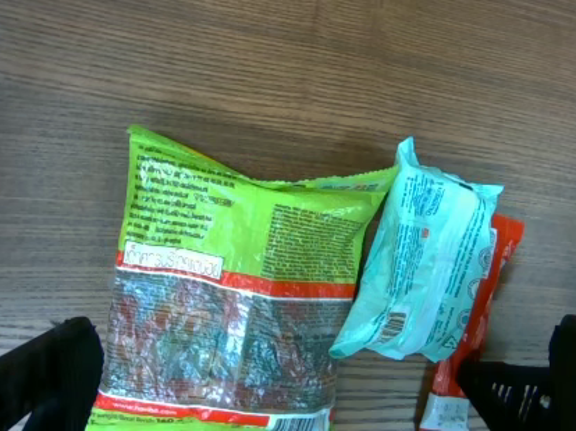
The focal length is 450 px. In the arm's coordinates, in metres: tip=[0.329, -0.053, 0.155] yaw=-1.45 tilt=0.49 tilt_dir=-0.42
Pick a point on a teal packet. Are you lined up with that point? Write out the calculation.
Teal packet: pixel (433, 248)
Going straight down, the gripper lands at: (253, 238)
Offset right in the image ≈ 0.100 m
Offset up in the image ≈ -0.008 m
Image right, in the arm's axes = (cos(yaw), sin(yaw)) = (cos(-1.45), sin(-1.45)) = (0.121, -0.993)
Image up, in the arm's axes = (-sin(yaw), cos(yaw)) = (0.993, 0.121)
Move = offset right * image right + offset up * image up = 0.100 * (0.121, -0.993) + (-0.008) * (0.993, 0.121) = (0.004, -0.100) m
Target = tip + move = (0.329, -0.053) + (0.004, -0.100) = (0.333, -0.153) m
Length of the move = sqrt(0.004^2 + (-0.100)^2) = 0.100 m
Lined up (within 0.02 m)? 0.100 >= 0.02, so no
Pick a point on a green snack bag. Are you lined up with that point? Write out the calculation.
Green snack bag: pixel (238, 249)
Going straight down, the gripper lands at: (253, 238)
Offset right in the image ≈ -0.008 m
Offset up in the image ≈ -0.006 m
Image right, in the arm's axes = (cos(yaw), sin(yaw)) = (cos(-1.45), sin(-1.45)) = (0.121, -0.993)
Image up, in the arm's axes = (-sin(yaw), cos(yaw)) = (0.993, 0.121)
Move = offset right * image right + offset up * image up = -0.008 * (0.121, -0.993) + (-0.006) * (0.993, 0.121) = (-0.007, 0.007) m
Target = tip + move = (0.329, -0.053) + (-0.007, 0.007) = (0.322, -0.046) m
Length of the move = sqrt((-0.007)^2 + 0.007^2) = 0.010 m
Lined up (within 0.02 m)? 0.010 < 0.02, so yes
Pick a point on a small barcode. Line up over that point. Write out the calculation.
Small barcode: pixel (393, 327)
Going straight down, the gripper lands at: (253, 238)
Offset right in the image ≈ 0.074 m
Offset up in the image ≈ -0.050 m
Image right, in the arm's axes = (cos(yaw), sin(yaw)) = (cos(-1.45), sin(-1.45)) = (0.121, -0.993)
Image up, in the arm's axes = (-sin(yaw), cos(yaw)) = (0.993, 0.121)
Move = offset right * image right + offset up * image up = 0.074 * (0.121, -0.993) + (-0.050) * (0.993, 0.121) = (-0.041, -0.080) m
Target = tip + move = (0.329, -0.053) + (-0.041, -0.080) = (0.288, -0.133) m
Length of the move = sqrt((-0.041)^2 + (-0.080)^2) = 0.090 m
Already lined up (within 0.02 m)? 0.090 >= 0.02, so no
